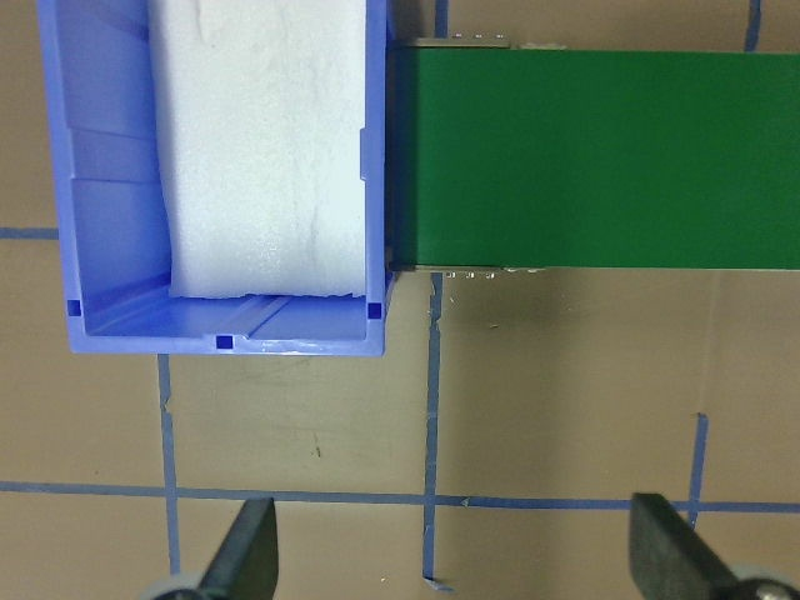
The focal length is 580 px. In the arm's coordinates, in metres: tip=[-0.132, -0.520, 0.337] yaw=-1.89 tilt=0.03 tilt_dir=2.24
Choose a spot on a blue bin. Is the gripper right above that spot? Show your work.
Blue bin: at (120, 306)
Where the gripper would land: (427, 312)
Error right in the image ≈ -0.216 m
Error up in the image ≈ 0.023 m
Image right, in the arm's axes = (cos(yaw), sin(yaw)) = (cos(-1.89), sin(-1.89)) = (-0.314, -0.949)
Image up, in the arm's axes = (-sin(yaw), cos(yaw)) = (0.949, -0.314)
Move = error right * image right + error up * image up = -0.216 * (-0.314, -0.949) + 0.023 * (0.949, -0.314) = (0.090, 0.198) m
Target = tip + move = (-0.132, -0.520) + (0.090, 0.198) = (-0.042, -0.322) m
Length of the move = sqrt(0.090^2 + 0.198^2) = 0.217 m
Lined up (within 0.02 m)? 0.217 >= 0.02, so no
